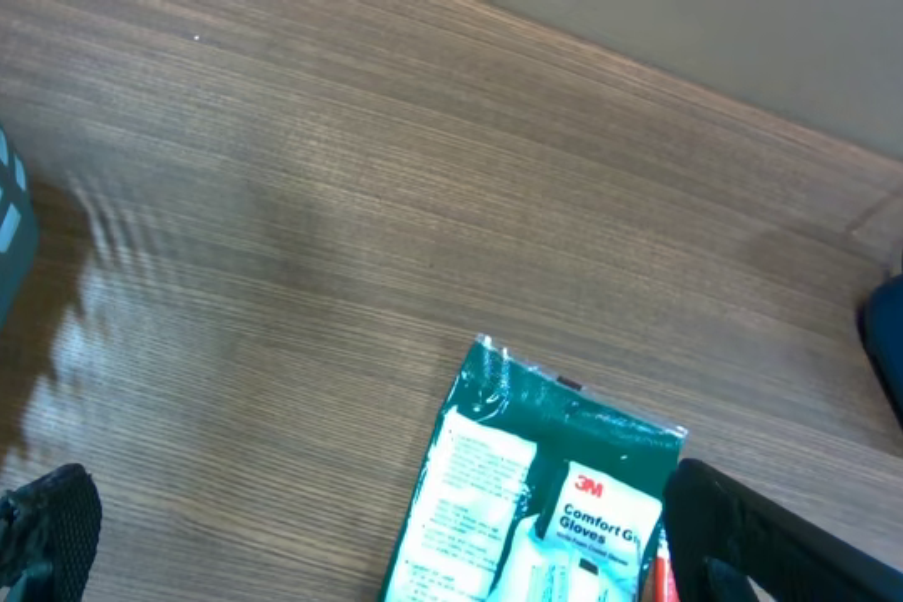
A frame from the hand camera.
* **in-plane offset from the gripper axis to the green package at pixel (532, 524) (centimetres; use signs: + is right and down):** 8, 16
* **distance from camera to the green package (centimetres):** 28
